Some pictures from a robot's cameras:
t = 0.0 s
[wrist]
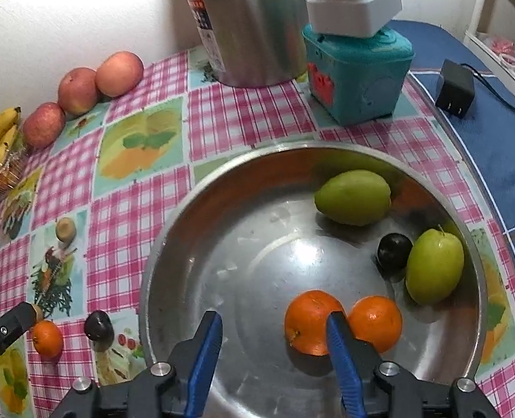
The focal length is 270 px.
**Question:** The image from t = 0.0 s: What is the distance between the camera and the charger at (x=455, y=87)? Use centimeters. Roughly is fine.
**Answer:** ~21 centimetres

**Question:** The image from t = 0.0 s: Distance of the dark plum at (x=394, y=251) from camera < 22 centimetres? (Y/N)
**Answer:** Y

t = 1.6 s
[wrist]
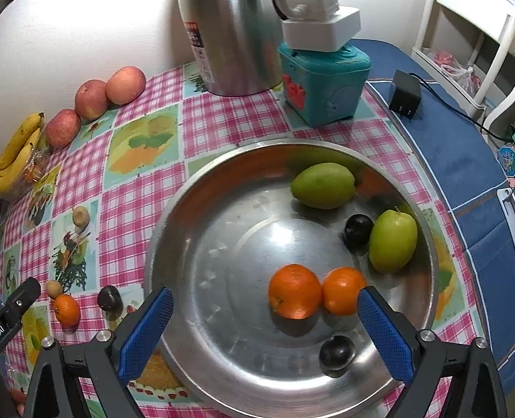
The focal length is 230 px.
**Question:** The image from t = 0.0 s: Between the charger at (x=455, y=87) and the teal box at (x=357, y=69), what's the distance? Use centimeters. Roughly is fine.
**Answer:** ~14 centimetres

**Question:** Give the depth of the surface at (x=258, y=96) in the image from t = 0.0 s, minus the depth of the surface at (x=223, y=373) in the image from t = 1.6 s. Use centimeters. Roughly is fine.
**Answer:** 15 centimetres

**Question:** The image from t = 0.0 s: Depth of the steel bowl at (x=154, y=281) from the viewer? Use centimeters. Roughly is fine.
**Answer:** ~18 centimetres

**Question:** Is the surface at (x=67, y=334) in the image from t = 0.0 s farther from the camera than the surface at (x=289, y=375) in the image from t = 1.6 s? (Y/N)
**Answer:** Y

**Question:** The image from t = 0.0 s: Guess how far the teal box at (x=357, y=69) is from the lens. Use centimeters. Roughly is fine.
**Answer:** ~18 centimetres

